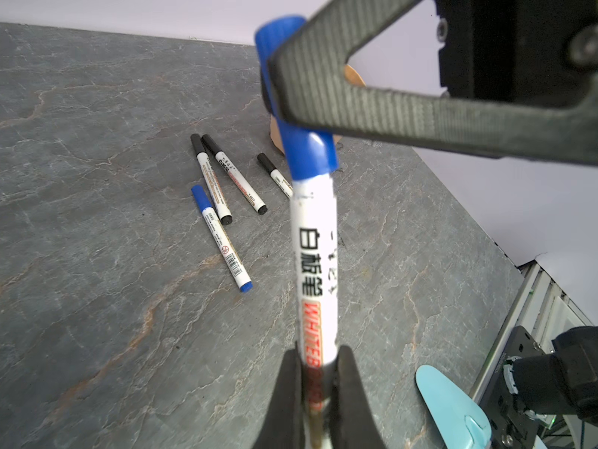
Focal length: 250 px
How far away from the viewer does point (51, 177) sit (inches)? 10.9
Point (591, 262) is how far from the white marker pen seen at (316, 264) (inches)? 28.2
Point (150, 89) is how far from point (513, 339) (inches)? 26.2
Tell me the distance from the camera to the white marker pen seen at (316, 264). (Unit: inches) 2.6
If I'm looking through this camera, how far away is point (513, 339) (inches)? 15.1
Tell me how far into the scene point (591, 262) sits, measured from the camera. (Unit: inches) 18.7
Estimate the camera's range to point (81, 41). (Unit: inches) 15.2
